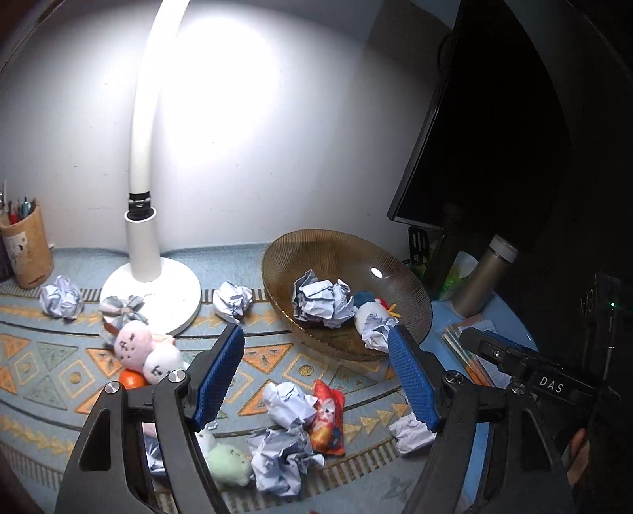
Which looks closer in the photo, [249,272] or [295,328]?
[295,328]

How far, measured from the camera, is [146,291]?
0.281m

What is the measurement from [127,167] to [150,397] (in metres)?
0.343

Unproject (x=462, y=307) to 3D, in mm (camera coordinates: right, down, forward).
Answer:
(337, 100, 473)

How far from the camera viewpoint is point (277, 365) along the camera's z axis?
282 millimetres

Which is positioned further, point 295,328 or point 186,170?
point 186,170

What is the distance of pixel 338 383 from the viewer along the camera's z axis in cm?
28.4

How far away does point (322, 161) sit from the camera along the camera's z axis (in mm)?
369

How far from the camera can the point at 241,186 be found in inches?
13.80

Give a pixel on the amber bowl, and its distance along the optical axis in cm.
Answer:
(317, 244), 45.1 cm

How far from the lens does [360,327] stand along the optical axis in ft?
1.101

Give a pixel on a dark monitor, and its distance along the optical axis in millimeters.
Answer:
[494, 118], 267 millimeters

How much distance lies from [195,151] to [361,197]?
0.299m

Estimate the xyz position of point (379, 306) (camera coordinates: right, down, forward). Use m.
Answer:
(0.102, 0.066, 0.364)

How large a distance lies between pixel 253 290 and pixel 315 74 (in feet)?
1.132

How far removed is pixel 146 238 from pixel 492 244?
61.1cm

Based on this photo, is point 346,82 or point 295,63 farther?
point 346,82

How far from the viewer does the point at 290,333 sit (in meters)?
0.329

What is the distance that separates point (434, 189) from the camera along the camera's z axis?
1.099 ft
